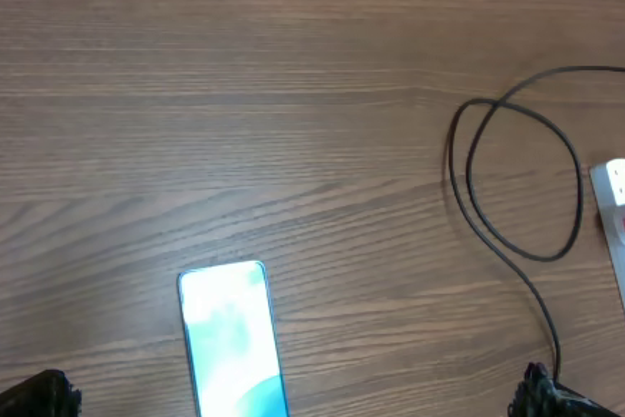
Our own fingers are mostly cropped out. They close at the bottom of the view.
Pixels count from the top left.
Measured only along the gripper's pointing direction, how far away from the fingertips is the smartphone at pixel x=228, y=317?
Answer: around 259 mm
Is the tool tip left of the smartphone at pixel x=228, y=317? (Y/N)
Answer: N
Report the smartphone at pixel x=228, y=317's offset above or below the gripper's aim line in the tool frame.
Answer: down by 170 mm
